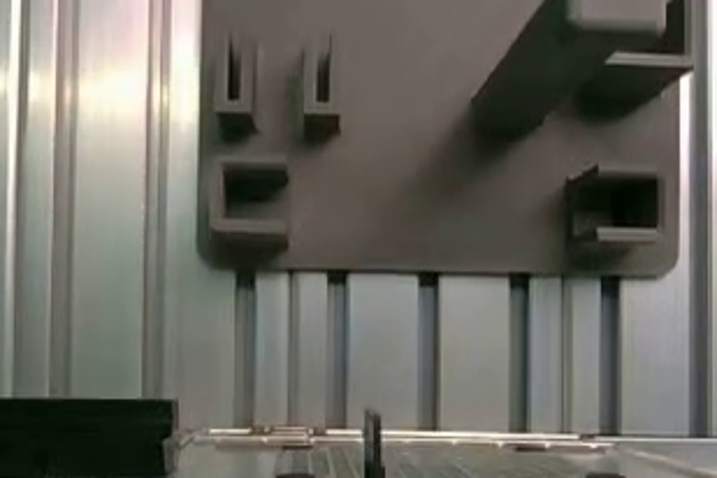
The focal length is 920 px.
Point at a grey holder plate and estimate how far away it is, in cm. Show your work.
Position in the image: (448, 15)
Edge pixels: (206, 15), (693, 24)
Apparent size = sqrt((693 - 206)**2 + (24 - 15)**2) = 487 px
Physical size ~ 20.0 cm
Distance from the camera = focal length * physical size / apparent size = 920 * 20.0 / 487 = 37.8 cm
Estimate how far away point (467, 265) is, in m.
0.393
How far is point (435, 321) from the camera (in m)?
0.400
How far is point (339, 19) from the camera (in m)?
0.393
